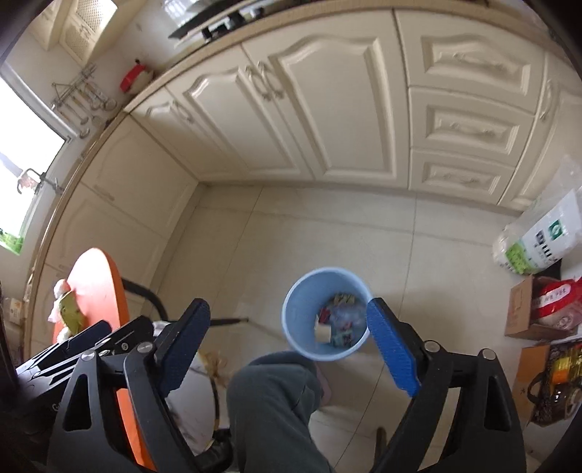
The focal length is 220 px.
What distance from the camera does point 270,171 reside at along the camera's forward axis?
3.283ft

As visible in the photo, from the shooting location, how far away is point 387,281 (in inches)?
29.09

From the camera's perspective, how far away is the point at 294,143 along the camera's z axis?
77.4cm

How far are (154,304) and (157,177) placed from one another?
0.848 meters

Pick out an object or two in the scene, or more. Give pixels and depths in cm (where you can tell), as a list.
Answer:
- pale scrap (323, 331): 71.1 cm
- white sack (542, 236)

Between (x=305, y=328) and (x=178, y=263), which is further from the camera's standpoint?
(x=178, y=263)

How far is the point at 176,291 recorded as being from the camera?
1118 mm

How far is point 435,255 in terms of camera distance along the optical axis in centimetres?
69.4

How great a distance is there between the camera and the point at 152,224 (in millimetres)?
1092

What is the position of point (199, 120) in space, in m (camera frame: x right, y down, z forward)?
(-0.358, -0.488, 0.782)

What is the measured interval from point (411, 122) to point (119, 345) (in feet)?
2.350

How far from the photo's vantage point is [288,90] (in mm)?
551

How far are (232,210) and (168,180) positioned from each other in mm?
427

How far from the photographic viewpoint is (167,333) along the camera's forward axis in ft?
0.258

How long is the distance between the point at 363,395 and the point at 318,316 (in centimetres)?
33.7

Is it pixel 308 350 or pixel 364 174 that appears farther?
pixel 364 174

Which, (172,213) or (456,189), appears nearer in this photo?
(456,189)

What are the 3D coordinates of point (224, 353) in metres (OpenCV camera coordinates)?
(-0.269, 0.498, 0.856)
